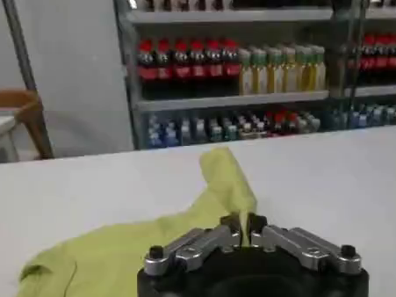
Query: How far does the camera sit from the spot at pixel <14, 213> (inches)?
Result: It's roughly 16.8in from the lens.
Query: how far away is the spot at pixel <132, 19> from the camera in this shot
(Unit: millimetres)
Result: 1175mm from the camera.
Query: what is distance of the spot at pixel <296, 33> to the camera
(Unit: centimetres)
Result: Roughly 158.2cm from the viewpoint.
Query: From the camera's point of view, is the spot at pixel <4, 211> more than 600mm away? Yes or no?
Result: No
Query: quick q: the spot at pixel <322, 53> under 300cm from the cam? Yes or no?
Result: Yes
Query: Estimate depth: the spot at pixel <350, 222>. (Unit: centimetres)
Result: About 34.4cm.
